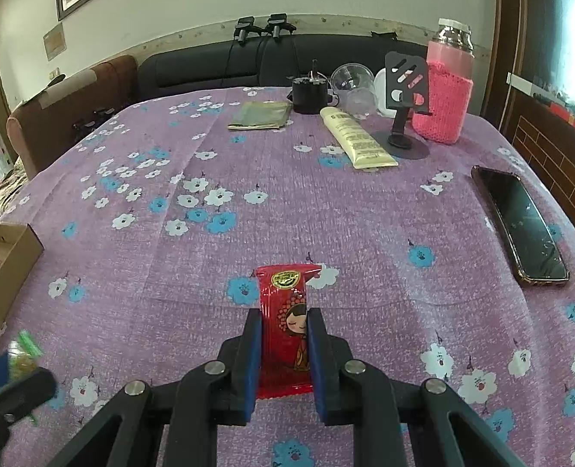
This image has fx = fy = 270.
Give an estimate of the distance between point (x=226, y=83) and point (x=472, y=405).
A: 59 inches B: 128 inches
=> A
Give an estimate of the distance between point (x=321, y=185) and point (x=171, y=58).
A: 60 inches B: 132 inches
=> A
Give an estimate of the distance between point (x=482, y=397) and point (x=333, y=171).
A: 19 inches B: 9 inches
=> B
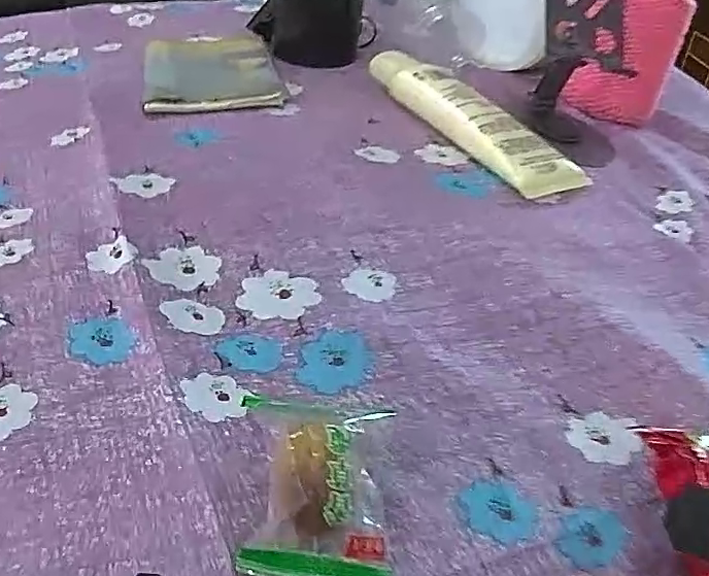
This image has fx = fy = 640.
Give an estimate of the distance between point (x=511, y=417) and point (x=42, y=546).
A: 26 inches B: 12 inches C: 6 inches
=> C
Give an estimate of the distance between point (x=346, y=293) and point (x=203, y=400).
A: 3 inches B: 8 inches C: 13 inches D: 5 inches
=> A
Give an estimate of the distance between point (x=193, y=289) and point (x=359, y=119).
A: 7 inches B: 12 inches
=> A
